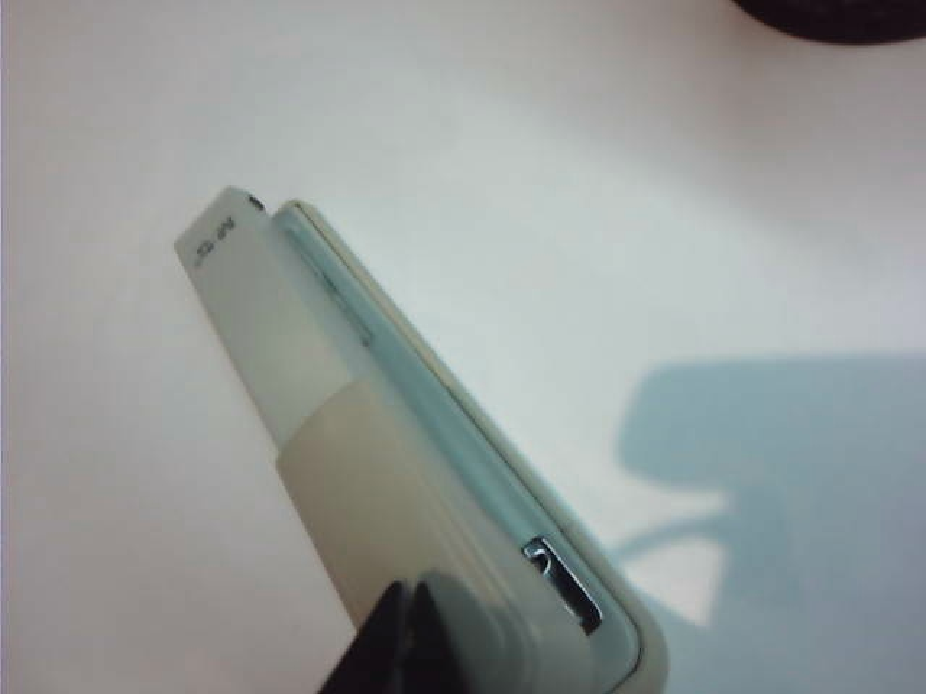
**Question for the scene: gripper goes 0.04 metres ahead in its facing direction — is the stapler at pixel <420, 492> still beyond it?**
No.

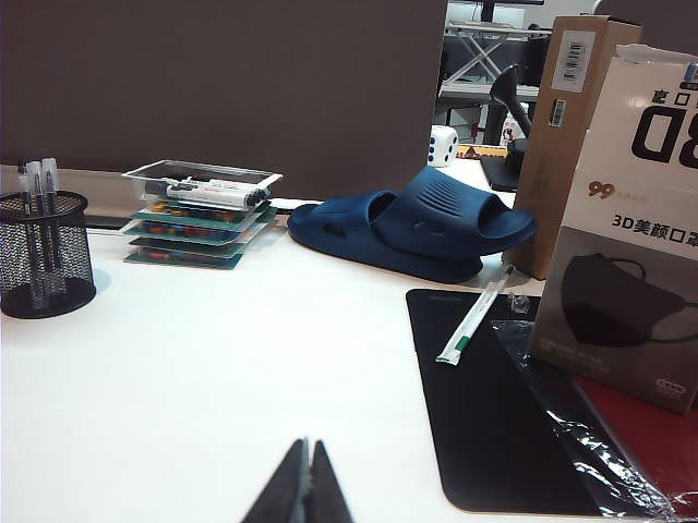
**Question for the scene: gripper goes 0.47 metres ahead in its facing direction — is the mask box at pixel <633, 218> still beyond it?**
No.

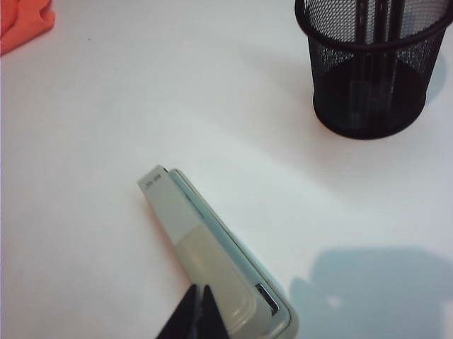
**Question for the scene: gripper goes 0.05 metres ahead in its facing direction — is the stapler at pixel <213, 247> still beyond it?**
Yes.

